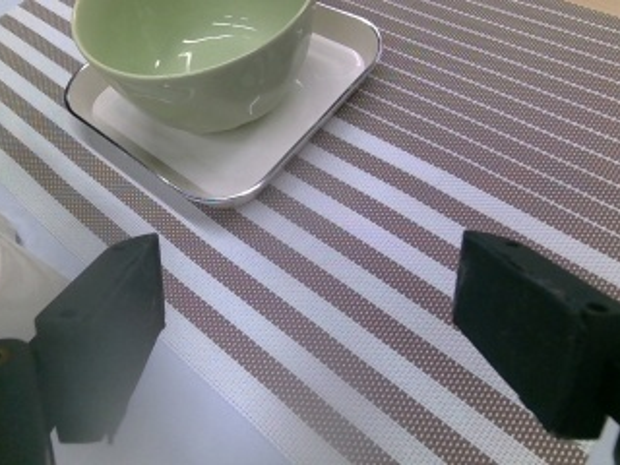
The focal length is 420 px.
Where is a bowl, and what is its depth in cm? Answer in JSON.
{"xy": [225, 39], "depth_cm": 25.8}
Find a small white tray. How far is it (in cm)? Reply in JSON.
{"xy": [217, 167], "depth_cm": 22.8}
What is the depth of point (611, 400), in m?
0.068
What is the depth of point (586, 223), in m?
0.189
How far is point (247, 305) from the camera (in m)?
0.193
